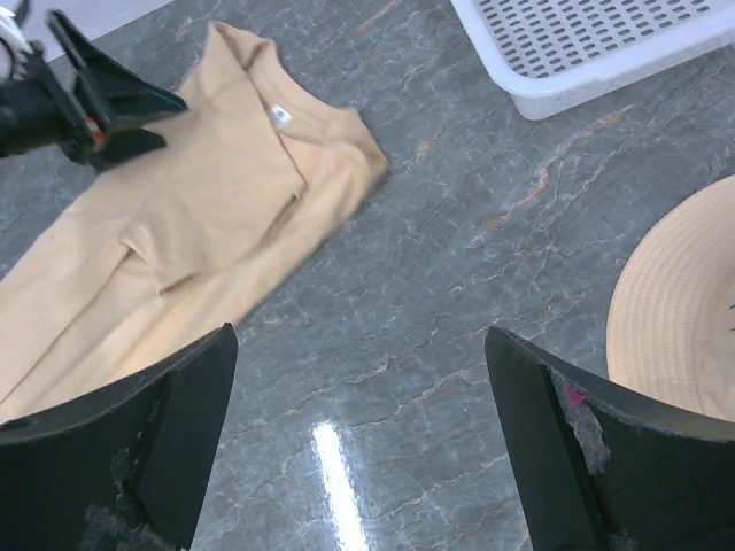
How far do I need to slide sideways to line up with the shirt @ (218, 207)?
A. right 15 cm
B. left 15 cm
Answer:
B
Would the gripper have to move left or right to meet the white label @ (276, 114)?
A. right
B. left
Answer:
B
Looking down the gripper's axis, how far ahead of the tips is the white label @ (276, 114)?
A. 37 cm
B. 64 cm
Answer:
A
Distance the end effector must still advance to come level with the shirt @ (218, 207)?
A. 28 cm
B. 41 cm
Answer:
A
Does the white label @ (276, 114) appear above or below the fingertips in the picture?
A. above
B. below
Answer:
A
